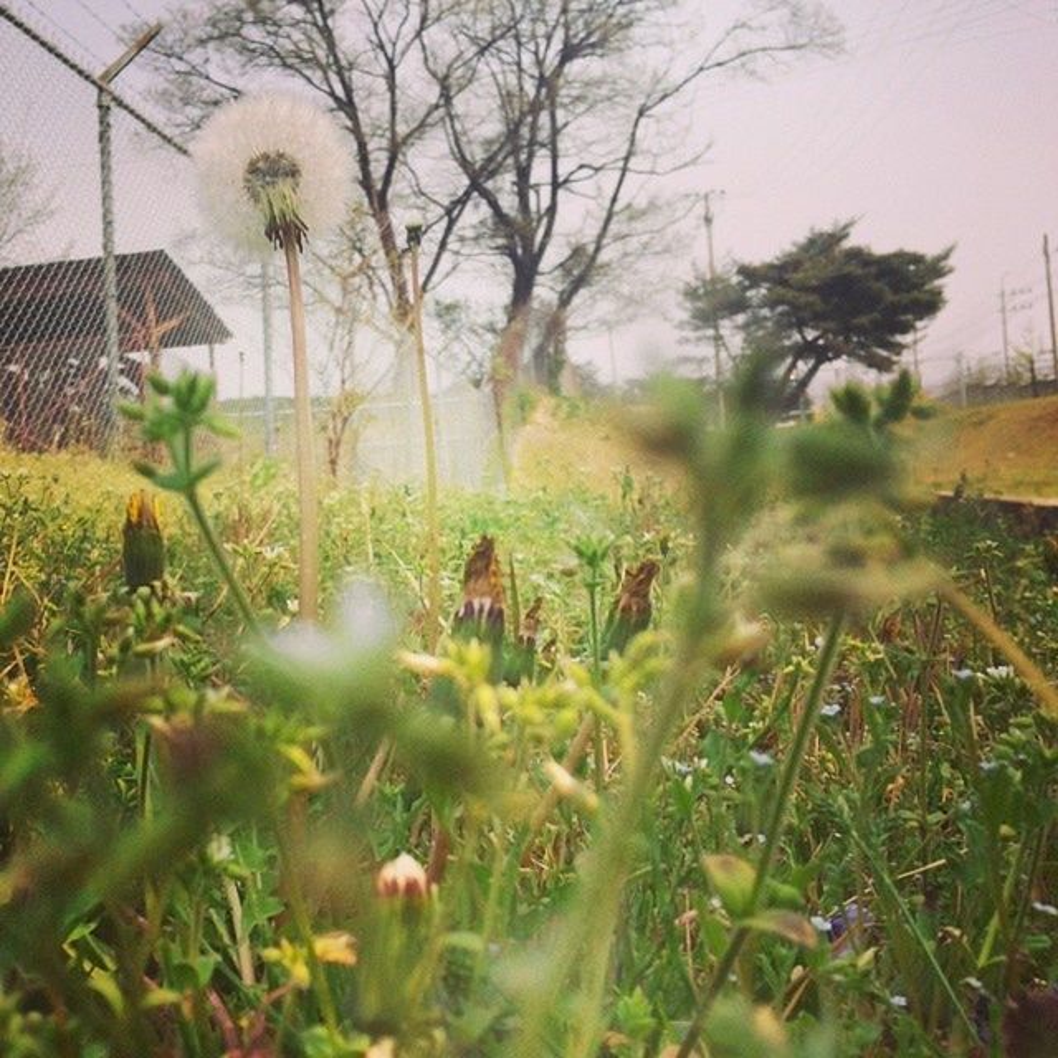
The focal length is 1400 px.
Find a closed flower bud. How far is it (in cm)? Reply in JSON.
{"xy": [142, 543], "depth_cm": 39.1}
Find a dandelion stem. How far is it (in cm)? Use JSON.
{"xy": [428, 458], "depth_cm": 50.4}
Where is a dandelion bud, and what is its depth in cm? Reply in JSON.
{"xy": [481, 595], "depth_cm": 37.3}
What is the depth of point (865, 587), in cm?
23.9
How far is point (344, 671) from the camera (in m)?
0.24
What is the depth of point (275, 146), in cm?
64.9
